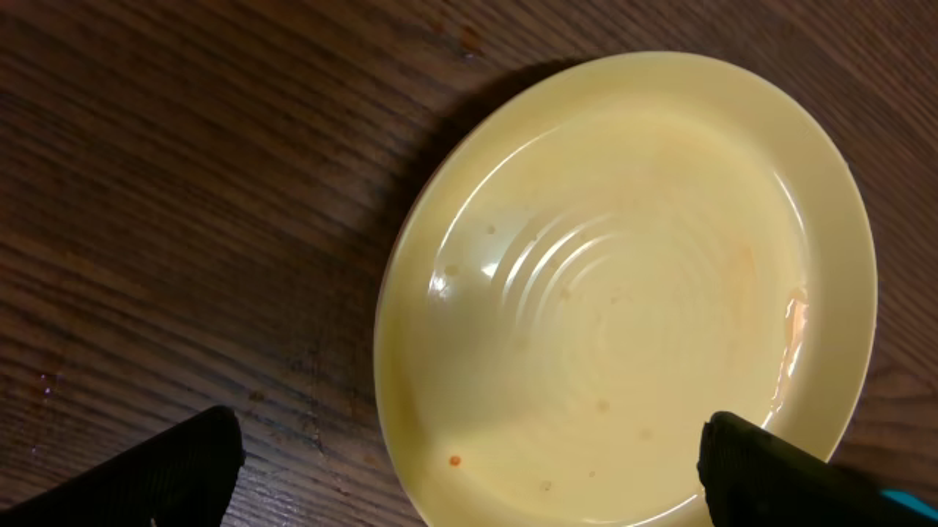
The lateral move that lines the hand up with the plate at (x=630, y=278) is 59 millimetres right.
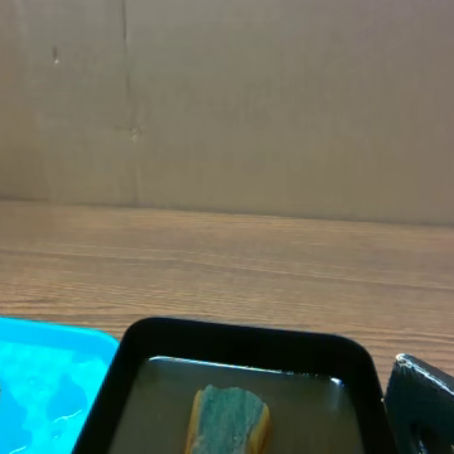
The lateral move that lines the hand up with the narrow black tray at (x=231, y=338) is 33 millimetres right.
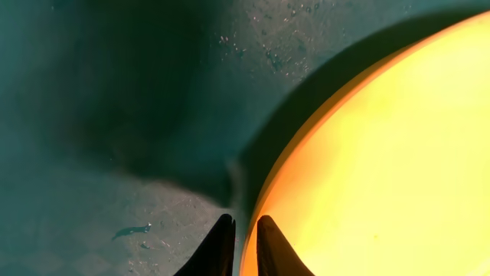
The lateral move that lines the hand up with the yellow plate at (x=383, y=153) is 58 millimetres right.
